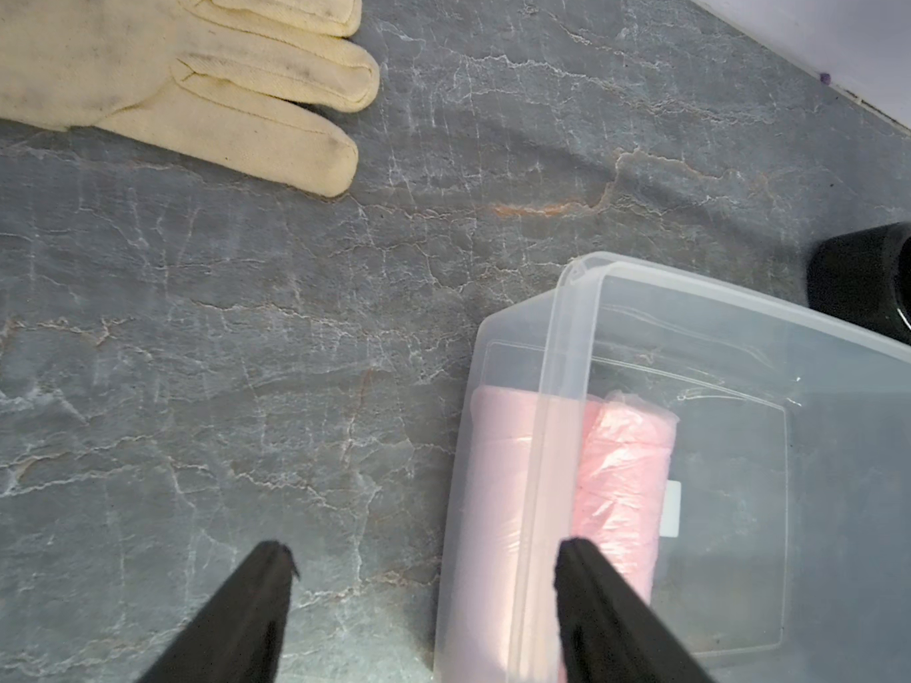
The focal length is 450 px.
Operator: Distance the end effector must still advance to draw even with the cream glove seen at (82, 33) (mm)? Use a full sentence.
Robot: The axial distance from the jaws to the cream glove seen at (82, 33) is 142 mm.
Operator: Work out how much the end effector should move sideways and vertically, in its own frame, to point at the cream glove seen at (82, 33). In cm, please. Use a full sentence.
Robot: The alignment correction needed for the cream glove seen at (82, 33) in the end effector's frame is 13.1 cm left and 10.0 cm up.
